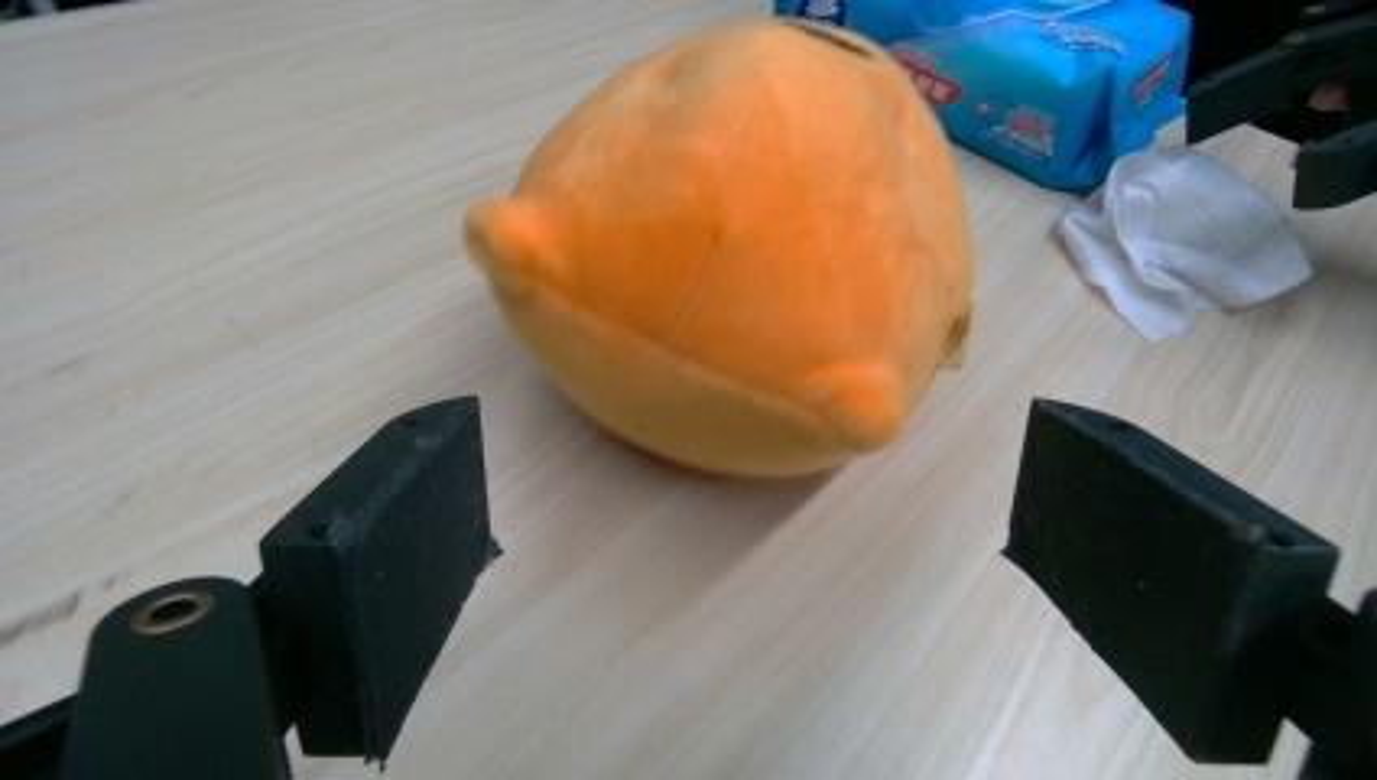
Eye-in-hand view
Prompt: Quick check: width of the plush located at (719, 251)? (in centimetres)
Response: 11.9 cm.

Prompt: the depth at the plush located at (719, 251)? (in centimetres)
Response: 15.0 cm.

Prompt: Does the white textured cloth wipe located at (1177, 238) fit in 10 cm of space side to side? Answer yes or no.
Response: Yes.

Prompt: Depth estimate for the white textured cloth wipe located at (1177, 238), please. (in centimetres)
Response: 30.4 cm.

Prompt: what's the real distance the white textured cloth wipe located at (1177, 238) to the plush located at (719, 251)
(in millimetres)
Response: 260 mm.

